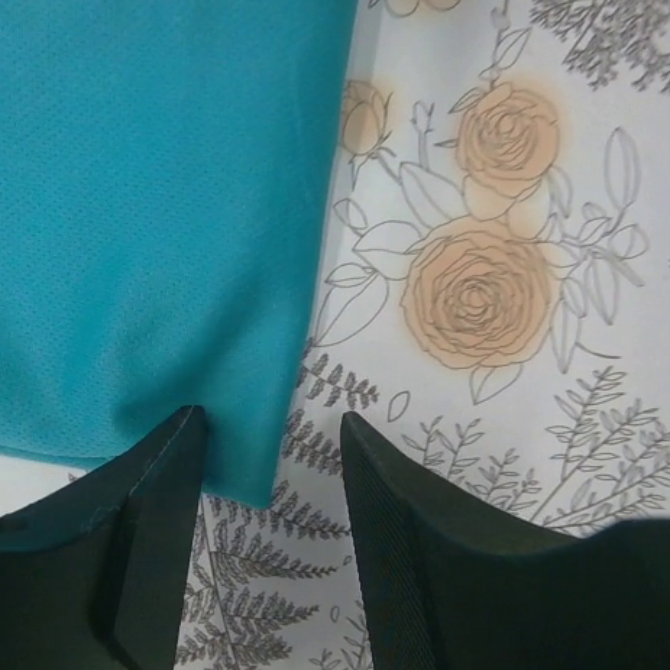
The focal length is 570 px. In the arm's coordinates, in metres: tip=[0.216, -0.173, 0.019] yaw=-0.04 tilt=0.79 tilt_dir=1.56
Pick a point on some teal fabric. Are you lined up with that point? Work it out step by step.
Teal fabric: at (74, 188)
Spot straight below the gripper: (269, 418)
Offset right in the image ~ -0.047 m
Offset up in the image ~ 0.059 m
Image right, in the arm's axes = (cos(yaw), sin(yaw)) = (cos(-0.04), sin(-0.04)) = (0.999, -0.040)
Image up, in the arm's axes = (-sin(yaw), cos(yaw)) = (0.040, 0.999)
Move = offset right * image right + offset up * image up = -0.047 * (0.999, -0.040) + 0.059 * (0.040, 0.999) = (-0.045, 0.061) m
Goal = tip + move = (0.216, -0.173) + (-0.045, 0.061) = (0.171, -0.112) m
Distance to move = sqrt((-0.045)**2 + 0.061**2) = 0.076 m
Lined up (within 0.02 m)? 0.076 >= 0.02, so no
